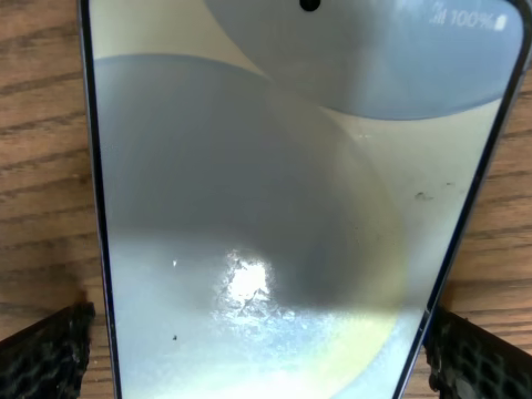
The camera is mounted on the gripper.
In the wrist camera image, does the gripper need to move up or down to point straight at the phone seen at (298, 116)?

Move up in the image.

Let me know the depth of the phone. Answer in cm.

Around 7 cm.

